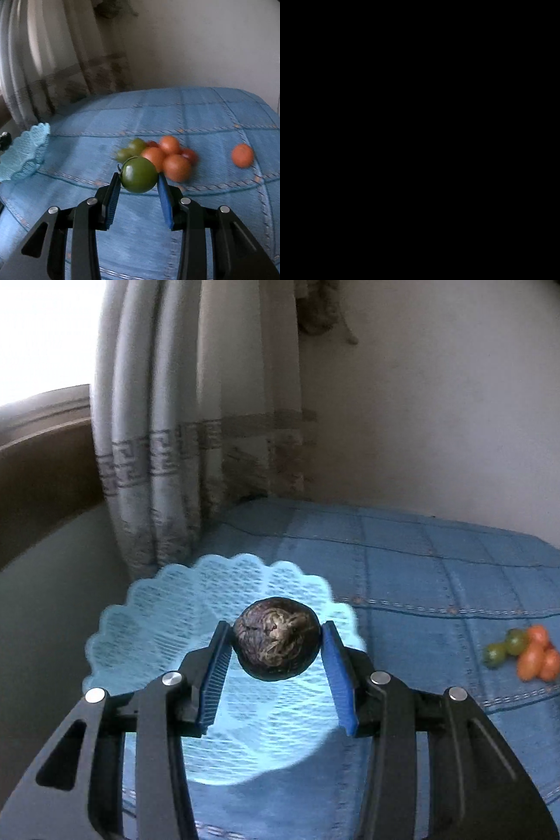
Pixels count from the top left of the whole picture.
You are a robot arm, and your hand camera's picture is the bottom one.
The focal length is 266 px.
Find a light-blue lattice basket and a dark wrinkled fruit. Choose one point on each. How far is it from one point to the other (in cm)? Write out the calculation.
Light-blue lattice basket: pixel (174, 625), depth ≈ 25.0 cm
Dark wrinkled fruit: pixel (275, 644), depth ≈ 10.0 cm
Offset across the image ≈ 10.6 cm
Depth offset = 25.0 - 10.0 = 15.0 cm
Distance = sqrt(offset across the image^2 + depth offset^2) = sqrt(10.6^2 + 15.0^2) = 18.4 cm
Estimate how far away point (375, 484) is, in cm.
109.0
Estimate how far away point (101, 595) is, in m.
0.300
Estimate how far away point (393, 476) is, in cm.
104.7
